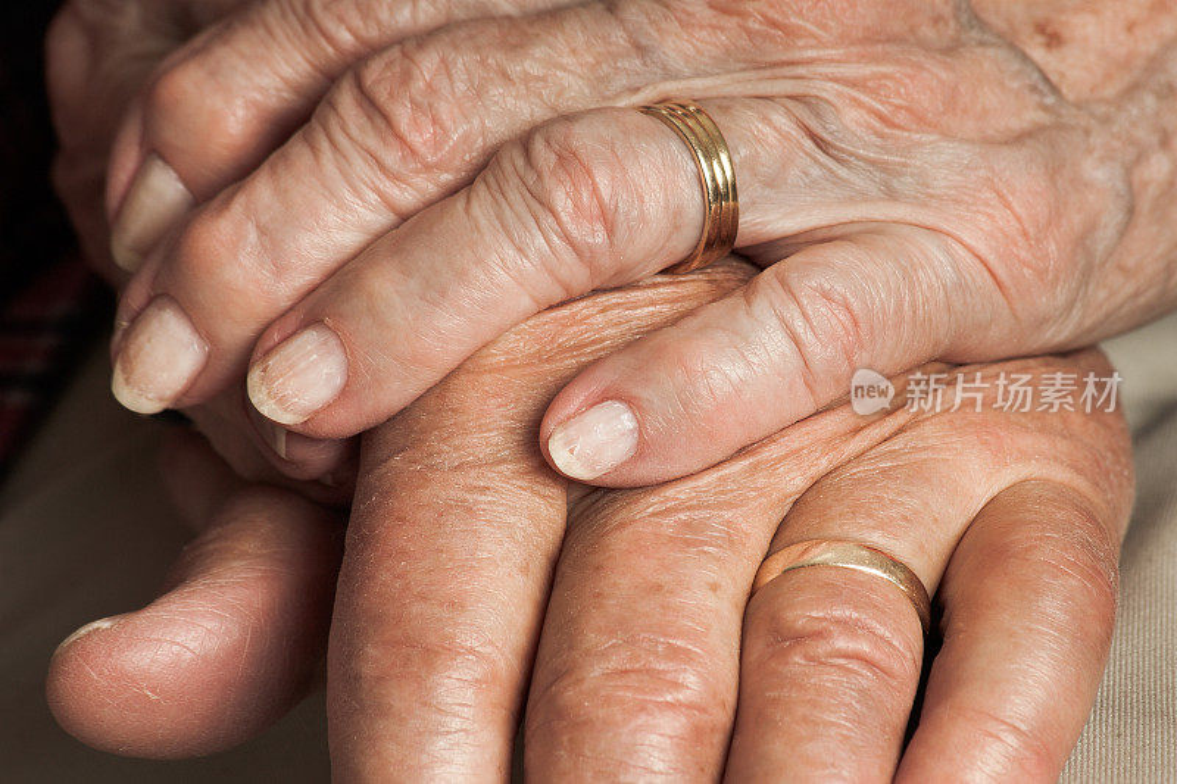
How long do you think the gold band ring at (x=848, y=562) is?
Somewhere around 2.1 centimeters.
